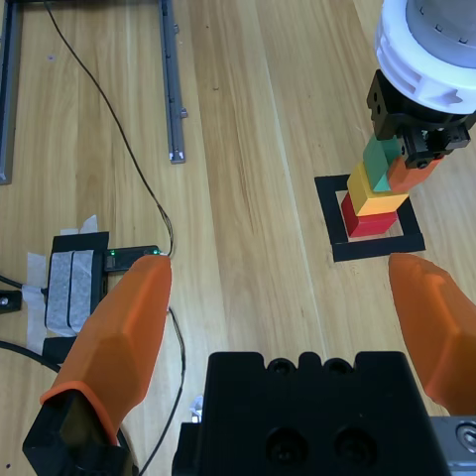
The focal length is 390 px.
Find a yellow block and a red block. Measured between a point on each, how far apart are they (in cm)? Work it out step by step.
Yellow block: at (368, 202), depth ≈ 35.4 cm
Red block: at (368, 225), depth ≈ 39.2 cm
Gap across the image ≈ 2.1 cm
Depth gap = 39.2 - 35.4 = 3.8 cm
Straight-line distance = √(gap across the image² + depth gap²) = √(2.1² + 3.8²) = 4.3 cm
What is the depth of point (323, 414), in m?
0.07
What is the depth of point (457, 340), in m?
0.10
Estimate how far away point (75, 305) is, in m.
0.36
